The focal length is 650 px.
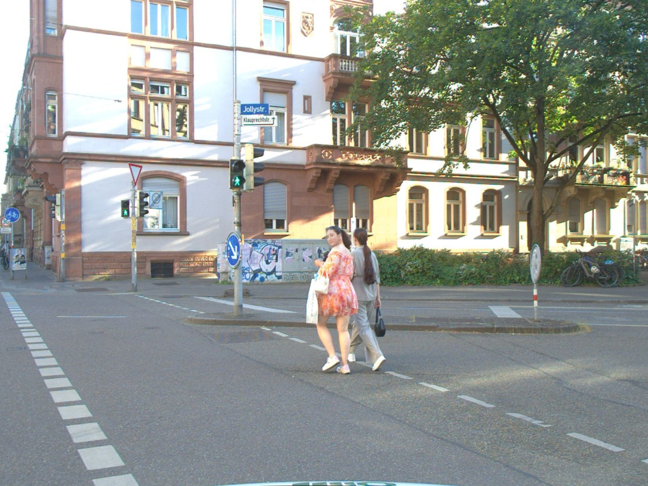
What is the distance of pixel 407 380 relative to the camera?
7493 millimetres

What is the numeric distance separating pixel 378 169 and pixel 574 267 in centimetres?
1117

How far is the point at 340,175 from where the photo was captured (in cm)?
3128

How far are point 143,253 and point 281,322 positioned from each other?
16710 millimetres

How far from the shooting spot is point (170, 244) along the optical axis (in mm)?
27694

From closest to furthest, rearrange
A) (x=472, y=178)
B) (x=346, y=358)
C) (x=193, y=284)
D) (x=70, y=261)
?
1. (x=346, y=358)
2. (x=193, y=284)
3. (x=70, y=261)
4. (x=472, y=178)

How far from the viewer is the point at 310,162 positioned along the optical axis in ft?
98.6

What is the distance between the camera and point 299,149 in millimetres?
30340

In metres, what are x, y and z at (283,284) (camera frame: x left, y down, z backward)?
(1.49, 1.48, -24.11)

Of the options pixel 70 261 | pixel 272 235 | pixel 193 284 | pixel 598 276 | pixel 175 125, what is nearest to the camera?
pixel 598 276

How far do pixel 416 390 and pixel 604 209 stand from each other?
37.0 m

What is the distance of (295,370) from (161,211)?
21045 mm

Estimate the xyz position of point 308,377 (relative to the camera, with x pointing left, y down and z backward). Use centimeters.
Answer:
(18, 151, -772)

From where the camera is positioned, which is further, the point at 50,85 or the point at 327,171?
the point at 327,171

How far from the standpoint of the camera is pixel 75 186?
84.9ft

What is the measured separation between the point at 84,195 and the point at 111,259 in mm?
2694

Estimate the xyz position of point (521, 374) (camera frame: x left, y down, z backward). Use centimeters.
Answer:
(-235, 150, -788)

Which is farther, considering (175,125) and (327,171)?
(327,171)

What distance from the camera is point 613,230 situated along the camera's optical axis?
132ft

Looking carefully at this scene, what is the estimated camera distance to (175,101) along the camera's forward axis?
91.5 feet

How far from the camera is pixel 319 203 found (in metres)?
30.8

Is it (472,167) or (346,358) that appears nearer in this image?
(346,358)

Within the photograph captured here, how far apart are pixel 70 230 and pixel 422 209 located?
1749 centimetres
